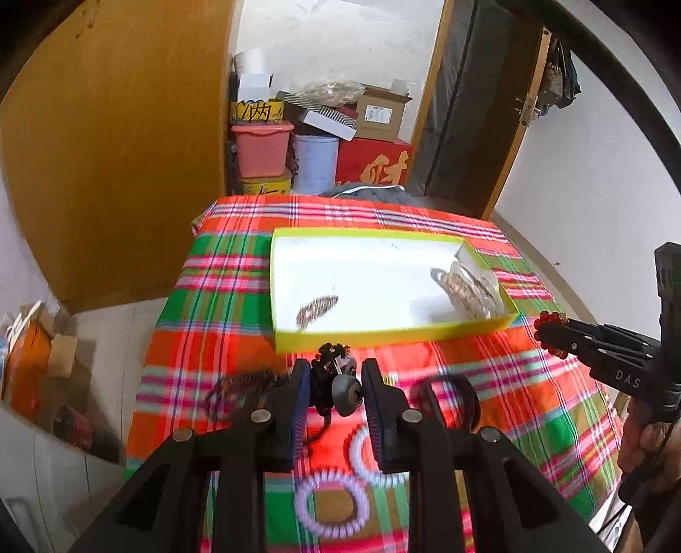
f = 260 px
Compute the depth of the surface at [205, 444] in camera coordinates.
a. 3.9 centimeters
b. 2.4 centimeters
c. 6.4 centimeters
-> c
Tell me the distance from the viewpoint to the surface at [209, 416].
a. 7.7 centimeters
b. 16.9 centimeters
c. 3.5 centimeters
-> b
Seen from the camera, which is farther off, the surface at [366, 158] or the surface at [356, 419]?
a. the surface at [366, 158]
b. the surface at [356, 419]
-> a
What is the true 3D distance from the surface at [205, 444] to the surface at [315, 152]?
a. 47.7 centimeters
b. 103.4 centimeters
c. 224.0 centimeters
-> b
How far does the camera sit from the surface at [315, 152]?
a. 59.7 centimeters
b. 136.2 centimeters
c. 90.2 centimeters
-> c
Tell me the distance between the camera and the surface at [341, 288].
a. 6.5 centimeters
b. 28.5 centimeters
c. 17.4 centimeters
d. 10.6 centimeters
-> b
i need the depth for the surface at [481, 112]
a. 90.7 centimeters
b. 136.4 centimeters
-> b
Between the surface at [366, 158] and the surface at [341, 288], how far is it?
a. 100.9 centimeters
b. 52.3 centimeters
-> a
